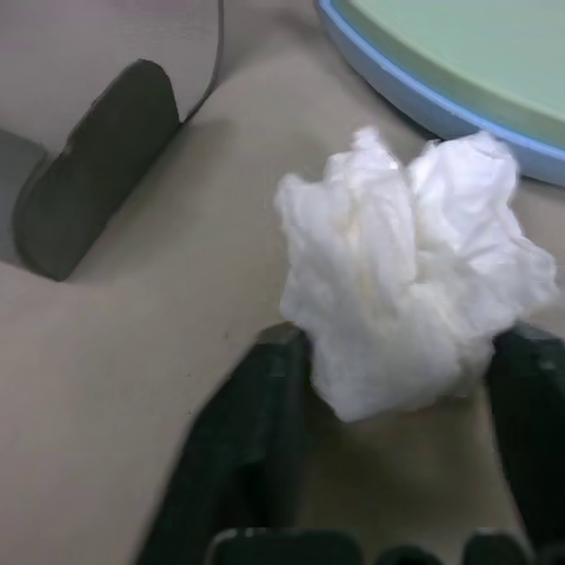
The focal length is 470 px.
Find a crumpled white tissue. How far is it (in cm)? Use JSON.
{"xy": [412, 271], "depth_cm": 7.9}
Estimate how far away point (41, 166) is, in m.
0.09
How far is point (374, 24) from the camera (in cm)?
10.7
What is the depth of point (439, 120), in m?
0.11
